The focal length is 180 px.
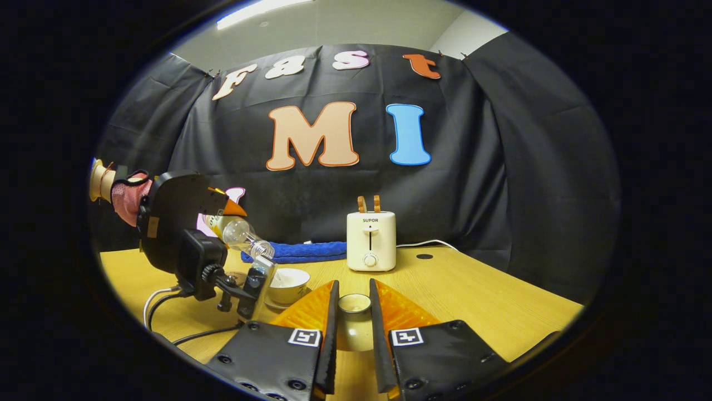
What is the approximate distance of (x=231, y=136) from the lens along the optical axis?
71.1 cm

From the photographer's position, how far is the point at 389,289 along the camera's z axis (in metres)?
0.123

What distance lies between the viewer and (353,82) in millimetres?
704

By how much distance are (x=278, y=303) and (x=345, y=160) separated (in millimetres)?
610

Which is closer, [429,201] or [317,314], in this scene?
[317,314]

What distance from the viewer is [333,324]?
0.076 m

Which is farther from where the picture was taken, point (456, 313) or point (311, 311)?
point (456, 313)

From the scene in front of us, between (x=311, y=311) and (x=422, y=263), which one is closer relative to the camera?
(x=311, y=311)

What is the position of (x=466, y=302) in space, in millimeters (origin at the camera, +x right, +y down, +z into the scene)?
(184, 185, 215)

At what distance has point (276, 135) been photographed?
0.693 m

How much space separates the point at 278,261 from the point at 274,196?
36.0 cm

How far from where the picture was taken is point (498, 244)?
533mm

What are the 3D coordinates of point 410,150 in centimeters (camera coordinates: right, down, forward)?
(21.7, -25.1, 66.7)

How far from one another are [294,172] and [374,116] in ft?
1.447

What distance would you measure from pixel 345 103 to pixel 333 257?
0.729 m

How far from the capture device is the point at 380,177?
695mm

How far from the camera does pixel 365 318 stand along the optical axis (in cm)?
9.9

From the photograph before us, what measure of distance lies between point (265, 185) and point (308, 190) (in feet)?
0.695

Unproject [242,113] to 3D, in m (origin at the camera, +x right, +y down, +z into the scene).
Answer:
(-0.625, -0.569, 0.708)

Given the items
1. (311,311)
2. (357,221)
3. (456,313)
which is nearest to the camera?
(311,311)

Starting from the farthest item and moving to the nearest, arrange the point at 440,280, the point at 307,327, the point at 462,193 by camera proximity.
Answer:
the point at 462,193
the point at 440,280
the point at 307,327

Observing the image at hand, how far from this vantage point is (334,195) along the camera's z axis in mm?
719

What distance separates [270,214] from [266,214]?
0.068ft
